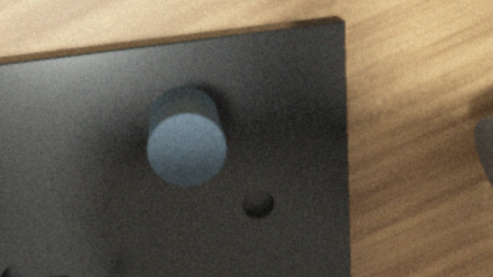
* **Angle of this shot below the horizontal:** 67°
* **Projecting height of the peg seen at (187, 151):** 0.02 meters
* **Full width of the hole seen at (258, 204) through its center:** 0.01 meters
